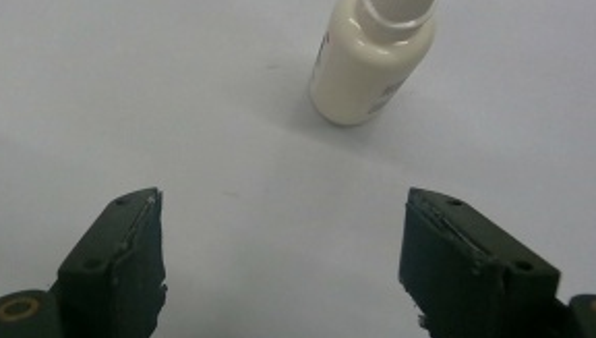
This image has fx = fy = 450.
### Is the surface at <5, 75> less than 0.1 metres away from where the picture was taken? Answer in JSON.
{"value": false}

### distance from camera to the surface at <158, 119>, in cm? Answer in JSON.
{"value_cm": 17.3}

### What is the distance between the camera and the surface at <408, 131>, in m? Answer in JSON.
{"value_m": 0.184}

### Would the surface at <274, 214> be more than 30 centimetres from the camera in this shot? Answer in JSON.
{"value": false}

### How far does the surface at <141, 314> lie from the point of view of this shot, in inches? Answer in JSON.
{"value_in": 3.0}

